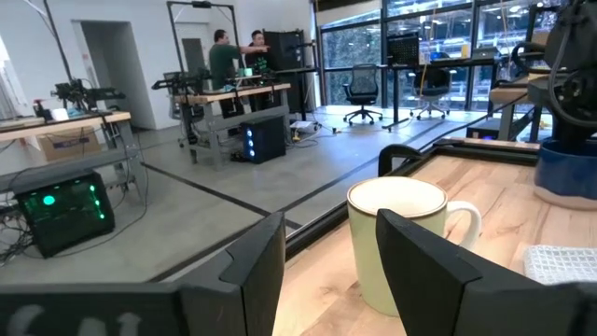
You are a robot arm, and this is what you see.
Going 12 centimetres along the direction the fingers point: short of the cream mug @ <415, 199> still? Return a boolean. true
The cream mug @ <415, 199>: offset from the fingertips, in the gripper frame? It's 9.6 centimetres right, 6.6 centimetres down and 15.9 centimetres forward.
